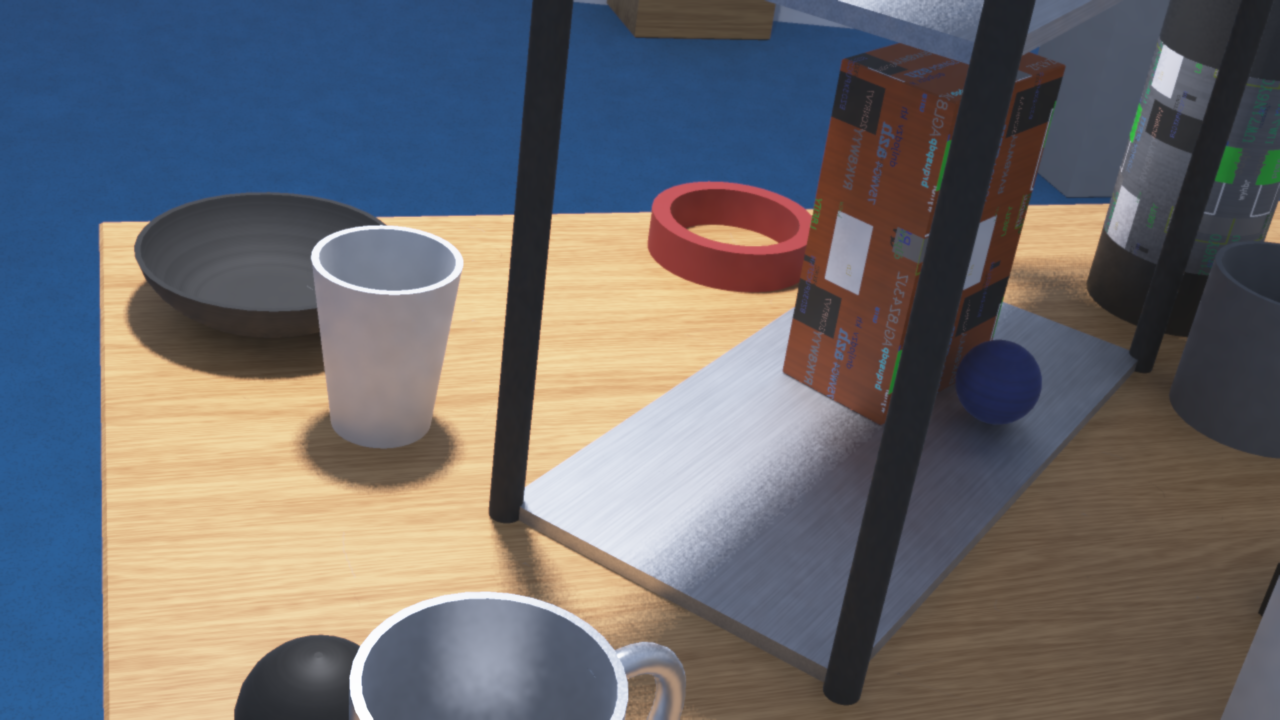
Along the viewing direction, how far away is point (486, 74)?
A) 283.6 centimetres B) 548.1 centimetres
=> A
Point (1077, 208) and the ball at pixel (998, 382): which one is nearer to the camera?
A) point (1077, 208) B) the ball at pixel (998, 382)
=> B
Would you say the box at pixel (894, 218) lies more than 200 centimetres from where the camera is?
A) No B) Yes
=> A
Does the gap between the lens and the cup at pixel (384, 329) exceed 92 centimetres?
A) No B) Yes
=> A
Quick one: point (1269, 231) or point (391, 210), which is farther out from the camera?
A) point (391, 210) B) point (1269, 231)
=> A
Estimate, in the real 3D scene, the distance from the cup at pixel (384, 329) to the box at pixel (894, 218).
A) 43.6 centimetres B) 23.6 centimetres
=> B
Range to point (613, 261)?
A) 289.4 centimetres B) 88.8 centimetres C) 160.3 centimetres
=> B
